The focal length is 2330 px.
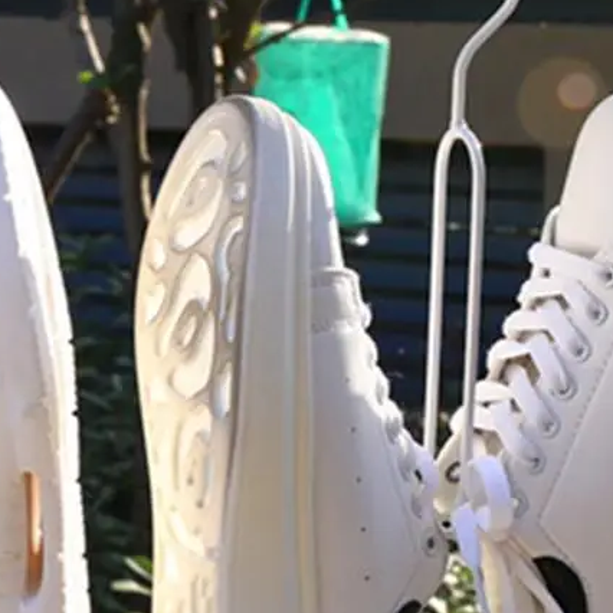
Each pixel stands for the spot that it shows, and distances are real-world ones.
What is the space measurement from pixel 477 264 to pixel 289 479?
0.18 metres

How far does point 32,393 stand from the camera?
1041 mm

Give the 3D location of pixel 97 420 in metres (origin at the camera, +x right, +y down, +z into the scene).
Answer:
(-0.32, 0.17, 3.54)

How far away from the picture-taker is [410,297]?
4.17 metres

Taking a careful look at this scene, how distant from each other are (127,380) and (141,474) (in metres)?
0.40

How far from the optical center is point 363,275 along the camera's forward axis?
13.8ft

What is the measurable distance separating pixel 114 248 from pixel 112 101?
1.12 meters

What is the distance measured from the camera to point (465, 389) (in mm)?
1220

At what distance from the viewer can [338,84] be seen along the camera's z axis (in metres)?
3.00

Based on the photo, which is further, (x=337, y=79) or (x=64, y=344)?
(x=337, y=79)

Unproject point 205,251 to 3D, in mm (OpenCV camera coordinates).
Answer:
(-51, -28, 1170)

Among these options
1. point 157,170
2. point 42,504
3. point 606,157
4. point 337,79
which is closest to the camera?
point 42,504

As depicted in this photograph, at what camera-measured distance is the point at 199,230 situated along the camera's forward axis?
119cm

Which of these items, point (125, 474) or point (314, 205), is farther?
point (125, 474)

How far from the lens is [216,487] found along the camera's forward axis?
112 cm

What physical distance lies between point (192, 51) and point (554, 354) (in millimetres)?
1945

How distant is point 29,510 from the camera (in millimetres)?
1078

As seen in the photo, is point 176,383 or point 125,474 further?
point 125,474

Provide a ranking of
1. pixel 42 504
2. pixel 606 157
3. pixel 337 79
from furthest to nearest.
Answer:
pixel 337 79 > pixel 606 157 > pixel 42 504

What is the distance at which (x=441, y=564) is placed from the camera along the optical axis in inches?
47.3

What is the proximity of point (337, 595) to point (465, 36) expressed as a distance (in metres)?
3.24

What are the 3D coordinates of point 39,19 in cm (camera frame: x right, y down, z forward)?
(-56, -61, 487)

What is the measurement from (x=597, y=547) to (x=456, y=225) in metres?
3.02
